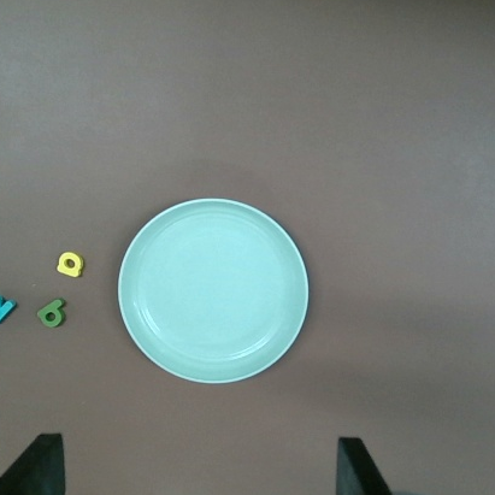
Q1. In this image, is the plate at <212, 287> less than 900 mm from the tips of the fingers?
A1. yes

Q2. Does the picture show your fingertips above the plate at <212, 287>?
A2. no

